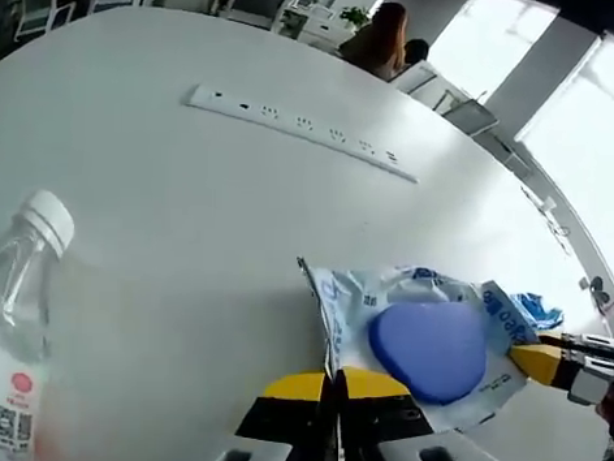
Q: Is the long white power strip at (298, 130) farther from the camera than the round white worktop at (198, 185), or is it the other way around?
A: long white power strip
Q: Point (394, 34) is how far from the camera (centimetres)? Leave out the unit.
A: 135.7
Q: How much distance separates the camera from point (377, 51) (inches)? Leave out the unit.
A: 54.9
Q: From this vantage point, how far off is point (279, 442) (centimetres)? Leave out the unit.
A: 6.0
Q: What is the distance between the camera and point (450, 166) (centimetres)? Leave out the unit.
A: 48.2
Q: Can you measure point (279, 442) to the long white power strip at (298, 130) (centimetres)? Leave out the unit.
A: 27.7
